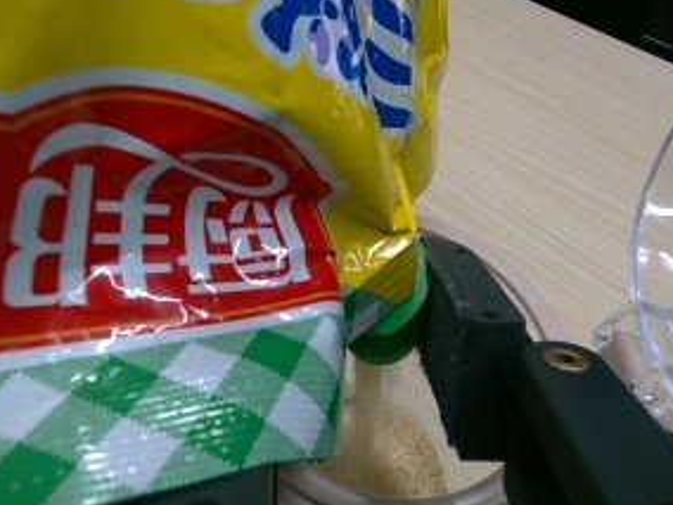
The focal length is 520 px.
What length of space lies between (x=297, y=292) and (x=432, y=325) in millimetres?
36

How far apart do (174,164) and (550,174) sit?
0.30m

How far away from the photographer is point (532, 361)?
74 millimetres

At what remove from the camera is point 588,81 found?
0.41 metres

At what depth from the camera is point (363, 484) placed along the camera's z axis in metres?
0.17

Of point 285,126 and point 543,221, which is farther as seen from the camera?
point 543,221

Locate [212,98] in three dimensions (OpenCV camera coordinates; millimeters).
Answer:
(-15, -18, 60)

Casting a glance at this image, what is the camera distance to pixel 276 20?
2.44 inches

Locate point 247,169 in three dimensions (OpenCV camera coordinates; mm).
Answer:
(-11, -11, 66)

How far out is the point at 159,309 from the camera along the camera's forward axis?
6.0 centimetres

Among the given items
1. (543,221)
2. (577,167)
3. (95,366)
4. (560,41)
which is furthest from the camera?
(560,41)

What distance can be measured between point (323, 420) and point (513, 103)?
0.36 meters

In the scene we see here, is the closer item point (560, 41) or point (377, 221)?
point (377, 221)

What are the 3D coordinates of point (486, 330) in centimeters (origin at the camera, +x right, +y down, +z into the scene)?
(2.3, 1.2, 7.8)

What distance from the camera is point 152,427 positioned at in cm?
5.4

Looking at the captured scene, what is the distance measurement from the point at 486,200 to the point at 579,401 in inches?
9.28

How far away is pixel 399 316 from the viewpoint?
9.3cm

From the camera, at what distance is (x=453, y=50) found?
41.6 cm

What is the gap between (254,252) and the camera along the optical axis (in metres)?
0.07

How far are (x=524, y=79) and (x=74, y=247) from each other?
0.41 metres

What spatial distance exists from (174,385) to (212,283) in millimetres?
13

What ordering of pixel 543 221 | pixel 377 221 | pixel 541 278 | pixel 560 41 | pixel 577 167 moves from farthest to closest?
pixel 560 41 → pixel 577 167 → pixel 543 221 → pixel 541 278 → pixel 377 221
